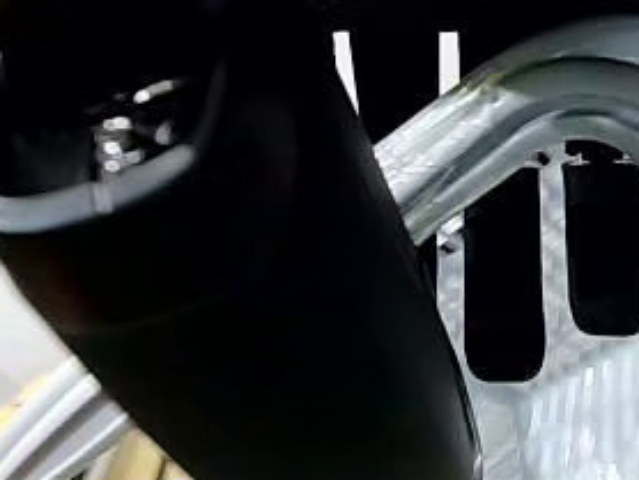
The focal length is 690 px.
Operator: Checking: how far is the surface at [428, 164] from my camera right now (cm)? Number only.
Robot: 9.5
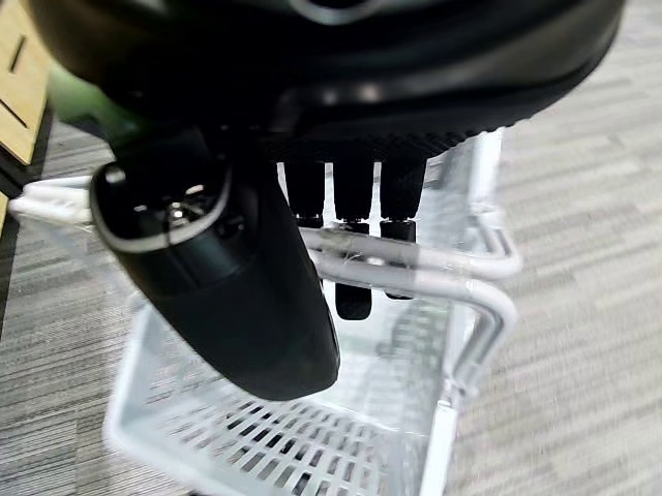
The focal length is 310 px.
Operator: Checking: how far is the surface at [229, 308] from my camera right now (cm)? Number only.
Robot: 6.1
